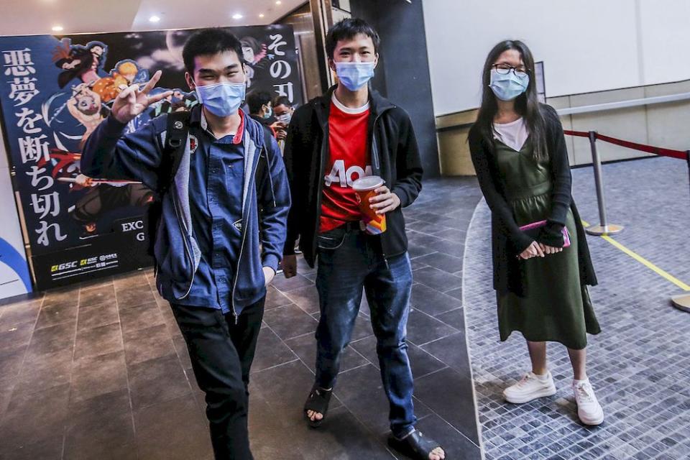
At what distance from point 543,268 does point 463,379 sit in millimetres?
835

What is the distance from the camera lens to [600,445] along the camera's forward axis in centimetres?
224

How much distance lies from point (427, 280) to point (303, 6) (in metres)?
4.85

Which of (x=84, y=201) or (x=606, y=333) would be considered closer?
(x=606, y=333)

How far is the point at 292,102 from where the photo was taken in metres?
6.34

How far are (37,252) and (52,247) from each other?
0.16 meters

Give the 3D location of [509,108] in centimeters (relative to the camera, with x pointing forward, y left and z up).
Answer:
(251, -74, 55)

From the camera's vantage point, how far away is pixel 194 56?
1871 mm

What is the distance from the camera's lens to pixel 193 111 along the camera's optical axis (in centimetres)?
189

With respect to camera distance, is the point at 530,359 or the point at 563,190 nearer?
the point at 563,190

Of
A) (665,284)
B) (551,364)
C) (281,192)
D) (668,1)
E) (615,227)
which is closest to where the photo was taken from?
(281,192)

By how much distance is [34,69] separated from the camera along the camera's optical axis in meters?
6.05

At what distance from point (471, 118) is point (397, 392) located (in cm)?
851

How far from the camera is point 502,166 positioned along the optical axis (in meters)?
2.45

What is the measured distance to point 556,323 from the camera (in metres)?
2.47

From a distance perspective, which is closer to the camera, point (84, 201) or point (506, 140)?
point (506, 140)

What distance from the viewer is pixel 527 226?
242cm

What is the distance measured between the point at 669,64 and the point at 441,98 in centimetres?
394

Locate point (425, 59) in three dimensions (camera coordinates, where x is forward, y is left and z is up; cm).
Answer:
(1078, -155, 331)

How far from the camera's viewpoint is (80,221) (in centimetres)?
643

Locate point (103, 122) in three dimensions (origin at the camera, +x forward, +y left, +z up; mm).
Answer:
(1672, 727, 323)

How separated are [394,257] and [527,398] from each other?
39.9 inches

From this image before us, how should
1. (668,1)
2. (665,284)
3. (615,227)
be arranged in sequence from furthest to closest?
(668,1) → (615,227) → (665,284)
